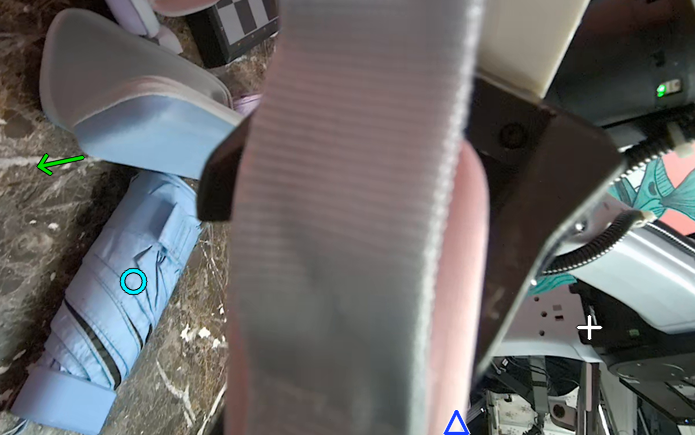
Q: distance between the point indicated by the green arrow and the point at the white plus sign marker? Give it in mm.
488 millimeters
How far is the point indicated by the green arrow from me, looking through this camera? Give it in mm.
232 millimeters
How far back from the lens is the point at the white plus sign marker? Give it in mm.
418 millimeters
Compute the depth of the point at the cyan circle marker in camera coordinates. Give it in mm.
252 millimeters
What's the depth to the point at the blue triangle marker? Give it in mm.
68 millimeters
